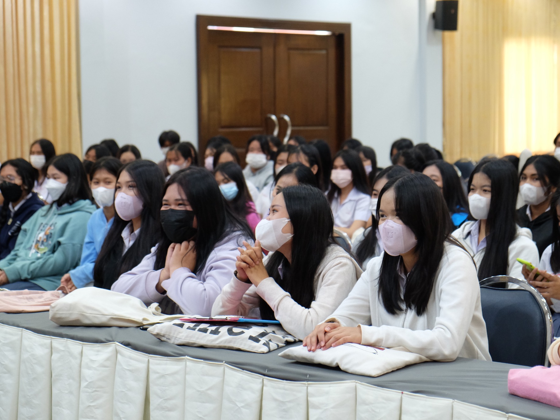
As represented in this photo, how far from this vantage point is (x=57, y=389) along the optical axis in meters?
2.07

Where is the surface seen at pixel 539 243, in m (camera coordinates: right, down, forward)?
(1.33, 0.17, 3.31)

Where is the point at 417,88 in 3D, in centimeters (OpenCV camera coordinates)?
(189, -167, 894)

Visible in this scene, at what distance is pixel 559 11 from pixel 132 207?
930cm

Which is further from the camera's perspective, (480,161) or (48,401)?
(480,161)

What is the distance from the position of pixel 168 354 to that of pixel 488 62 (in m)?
8.61

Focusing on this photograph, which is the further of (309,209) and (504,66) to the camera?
(504,66)

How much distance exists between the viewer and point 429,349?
5.53 feet

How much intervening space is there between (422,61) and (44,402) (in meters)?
7.72

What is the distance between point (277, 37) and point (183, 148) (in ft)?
10.2

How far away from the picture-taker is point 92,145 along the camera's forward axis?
22.5ft

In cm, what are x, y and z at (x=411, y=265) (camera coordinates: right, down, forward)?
(39, 16, 192)

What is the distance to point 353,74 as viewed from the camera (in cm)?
857

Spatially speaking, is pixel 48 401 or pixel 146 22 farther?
pixel 146 22

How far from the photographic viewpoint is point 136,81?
7452 millimetres

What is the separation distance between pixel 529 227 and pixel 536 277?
3.59 feet

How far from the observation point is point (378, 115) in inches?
344

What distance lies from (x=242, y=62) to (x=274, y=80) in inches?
19.3

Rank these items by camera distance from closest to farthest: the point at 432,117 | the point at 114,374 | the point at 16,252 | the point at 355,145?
the point at 114,374
the point at 16,252
the point at 355,145
the point at 432,117

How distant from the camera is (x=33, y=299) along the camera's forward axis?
2.53 m

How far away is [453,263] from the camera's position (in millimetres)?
1775

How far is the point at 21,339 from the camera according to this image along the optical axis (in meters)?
2.17

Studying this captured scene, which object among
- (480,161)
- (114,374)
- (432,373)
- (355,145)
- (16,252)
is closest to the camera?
(432,373)
